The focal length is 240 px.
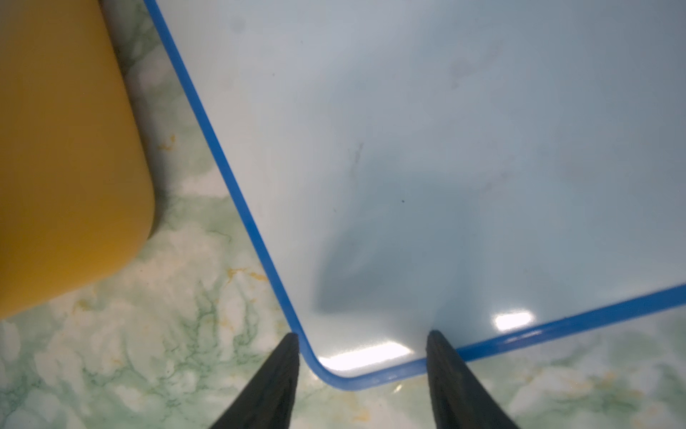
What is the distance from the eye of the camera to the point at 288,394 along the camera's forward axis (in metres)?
0.082

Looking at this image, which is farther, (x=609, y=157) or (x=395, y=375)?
(x=395, y=375)

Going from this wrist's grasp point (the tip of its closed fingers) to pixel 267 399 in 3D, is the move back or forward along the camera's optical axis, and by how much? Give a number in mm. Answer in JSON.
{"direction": "back", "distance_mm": 24}

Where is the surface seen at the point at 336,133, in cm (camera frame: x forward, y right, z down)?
(10.1, -0.7, -3.1)

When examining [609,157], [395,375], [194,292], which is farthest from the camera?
[194,292]

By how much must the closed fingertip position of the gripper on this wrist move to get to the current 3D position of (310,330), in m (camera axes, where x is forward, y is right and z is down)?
(0.018, -0.021, 0.002)

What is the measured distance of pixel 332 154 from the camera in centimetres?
10.2

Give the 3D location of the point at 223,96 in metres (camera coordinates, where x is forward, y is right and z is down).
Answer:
(0.114, -0.062, -0.051)

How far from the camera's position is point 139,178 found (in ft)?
0.365

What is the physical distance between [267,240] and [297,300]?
0.030 meters

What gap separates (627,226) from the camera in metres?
0.081

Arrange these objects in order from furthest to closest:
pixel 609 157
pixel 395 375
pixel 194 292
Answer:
pixel 194 292
pixel 395 375
pixel 609 157

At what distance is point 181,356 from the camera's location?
0.457ft

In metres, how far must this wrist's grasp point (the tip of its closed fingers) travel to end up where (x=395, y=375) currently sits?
0.027

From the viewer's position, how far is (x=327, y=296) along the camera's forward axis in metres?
0.108

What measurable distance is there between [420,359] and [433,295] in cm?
2.8

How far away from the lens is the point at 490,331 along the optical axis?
9.4cm

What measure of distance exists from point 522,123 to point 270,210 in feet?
0.347

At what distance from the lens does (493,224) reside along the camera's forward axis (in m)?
0.089

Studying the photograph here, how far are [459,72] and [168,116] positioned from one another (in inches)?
5.45

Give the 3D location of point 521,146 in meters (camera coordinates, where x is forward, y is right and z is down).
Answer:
(0.085, 0.059, -0.021)

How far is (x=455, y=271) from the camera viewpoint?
0.309 ft

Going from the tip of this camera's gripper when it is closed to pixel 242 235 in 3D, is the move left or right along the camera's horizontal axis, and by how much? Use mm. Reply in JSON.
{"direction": "left", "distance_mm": 56}

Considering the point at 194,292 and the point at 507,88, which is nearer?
the point at 507,88

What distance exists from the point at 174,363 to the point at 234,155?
0.402ft

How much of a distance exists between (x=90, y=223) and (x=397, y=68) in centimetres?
13.1
